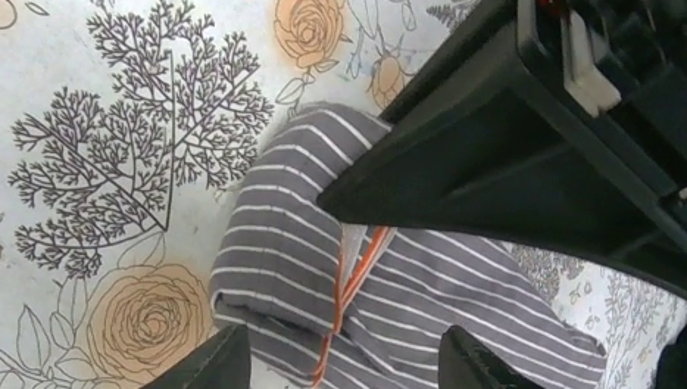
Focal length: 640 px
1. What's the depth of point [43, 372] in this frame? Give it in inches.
Around 6.5 inches
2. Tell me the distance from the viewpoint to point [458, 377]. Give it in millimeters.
Around 116 millimeters
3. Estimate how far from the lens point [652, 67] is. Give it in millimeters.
Around 121 millimeters
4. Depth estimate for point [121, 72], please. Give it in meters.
Around 0.171 meters
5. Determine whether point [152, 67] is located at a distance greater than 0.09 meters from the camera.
Yep
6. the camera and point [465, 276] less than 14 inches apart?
Yep
